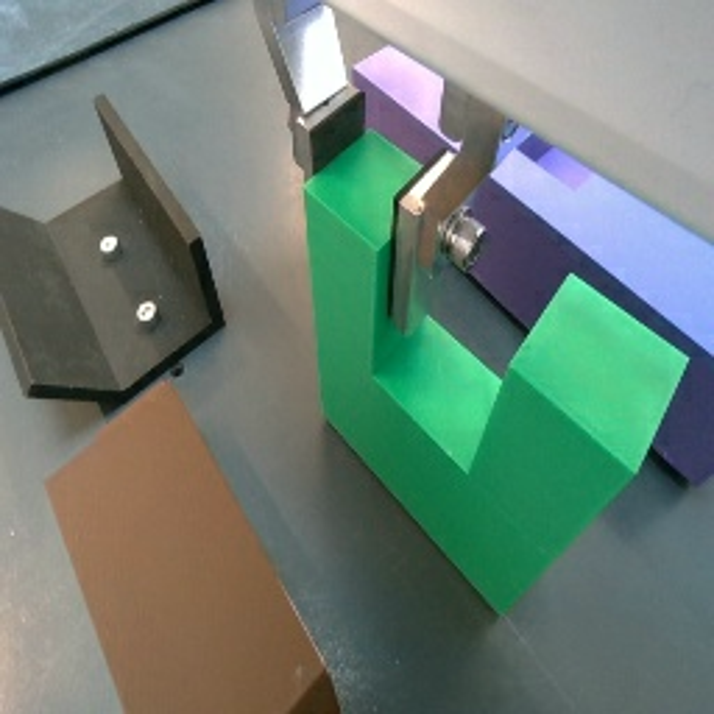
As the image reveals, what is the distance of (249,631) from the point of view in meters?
0.08

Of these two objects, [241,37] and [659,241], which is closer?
[659,241]

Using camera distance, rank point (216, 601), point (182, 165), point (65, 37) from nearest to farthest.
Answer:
point (216, 601)
point (182, 165)
point (65, 37)

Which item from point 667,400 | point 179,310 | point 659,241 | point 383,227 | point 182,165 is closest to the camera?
point 667,400

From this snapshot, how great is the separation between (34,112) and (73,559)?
1.158ft

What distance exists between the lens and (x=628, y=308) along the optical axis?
0.18 m

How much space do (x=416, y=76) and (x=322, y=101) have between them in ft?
0.43

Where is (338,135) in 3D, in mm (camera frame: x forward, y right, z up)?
(139, -3, 53)

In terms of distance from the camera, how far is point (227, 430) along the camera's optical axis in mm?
208

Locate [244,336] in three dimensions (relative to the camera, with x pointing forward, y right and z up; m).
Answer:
(0.233, -0.056, 0.008)

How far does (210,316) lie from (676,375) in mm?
196

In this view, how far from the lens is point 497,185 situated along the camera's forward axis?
0.20 m

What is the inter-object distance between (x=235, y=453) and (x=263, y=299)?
7.1 centimetres

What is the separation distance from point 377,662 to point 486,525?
5.8 cm

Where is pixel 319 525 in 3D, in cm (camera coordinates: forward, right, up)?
(18.8, -1.3, -5.5)

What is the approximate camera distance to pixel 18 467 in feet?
0.66

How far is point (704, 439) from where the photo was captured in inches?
6.85

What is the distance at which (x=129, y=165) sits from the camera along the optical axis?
23.6 centimetres

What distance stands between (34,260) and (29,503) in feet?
0.33

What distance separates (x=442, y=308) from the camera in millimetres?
240

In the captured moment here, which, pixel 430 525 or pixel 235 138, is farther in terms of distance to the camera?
pixel 235 138

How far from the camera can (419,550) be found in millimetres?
182

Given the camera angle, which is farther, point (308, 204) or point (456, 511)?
point (456, 511)
